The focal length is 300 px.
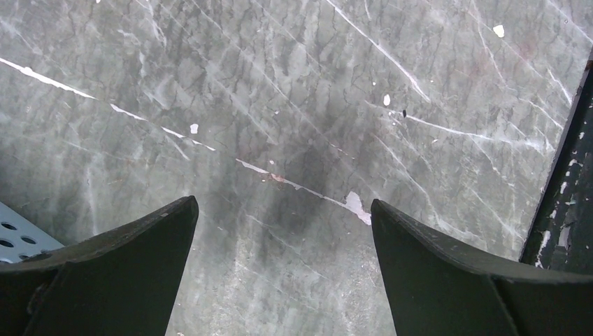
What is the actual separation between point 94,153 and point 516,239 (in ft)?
1.024

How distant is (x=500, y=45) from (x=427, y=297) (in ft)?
0.756

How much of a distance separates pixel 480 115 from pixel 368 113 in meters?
0.086

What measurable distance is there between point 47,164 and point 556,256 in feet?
1.223

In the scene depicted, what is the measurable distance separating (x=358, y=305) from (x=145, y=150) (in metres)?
0.186

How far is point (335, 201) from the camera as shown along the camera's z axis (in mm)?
217

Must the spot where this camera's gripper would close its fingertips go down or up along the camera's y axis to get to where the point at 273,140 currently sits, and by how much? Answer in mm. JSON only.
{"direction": "up", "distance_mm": 39}

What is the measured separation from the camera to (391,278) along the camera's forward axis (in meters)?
0.119

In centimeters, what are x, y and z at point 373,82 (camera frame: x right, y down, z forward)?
(5.8, -6.5, 22.5)

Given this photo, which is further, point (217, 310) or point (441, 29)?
point (441, 29)

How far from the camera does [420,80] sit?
0.743 feet

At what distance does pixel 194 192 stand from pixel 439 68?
204mm

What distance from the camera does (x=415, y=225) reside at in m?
0.107

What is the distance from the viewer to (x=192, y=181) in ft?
0.702

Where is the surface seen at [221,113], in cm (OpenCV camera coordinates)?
(-5.4, -4.1, 21.9)

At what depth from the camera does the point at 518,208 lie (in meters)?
0.221

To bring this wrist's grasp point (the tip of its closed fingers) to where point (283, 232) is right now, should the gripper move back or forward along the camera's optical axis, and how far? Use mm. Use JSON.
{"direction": "forward", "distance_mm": 64}

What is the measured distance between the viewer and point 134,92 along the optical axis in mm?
218

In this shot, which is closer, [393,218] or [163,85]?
[393,218]

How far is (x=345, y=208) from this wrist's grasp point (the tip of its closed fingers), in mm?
80

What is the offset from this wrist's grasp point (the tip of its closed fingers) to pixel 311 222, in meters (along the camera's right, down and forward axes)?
(0.017, 0.020, 0.065)

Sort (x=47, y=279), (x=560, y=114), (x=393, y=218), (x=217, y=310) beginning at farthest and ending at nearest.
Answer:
(x=560, y=114) > (x=217, y=310) > (x=393, y=218) > (x=47, y=279)

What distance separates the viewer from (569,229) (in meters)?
0.220

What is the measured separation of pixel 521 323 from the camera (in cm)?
5.5

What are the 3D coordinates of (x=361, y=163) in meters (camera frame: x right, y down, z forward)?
(0.048, -0.005, 0.220)

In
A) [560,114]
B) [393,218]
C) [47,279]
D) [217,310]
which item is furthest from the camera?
[560,114]

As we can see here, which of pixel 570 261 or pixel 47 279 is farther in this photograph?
pixel 570 261
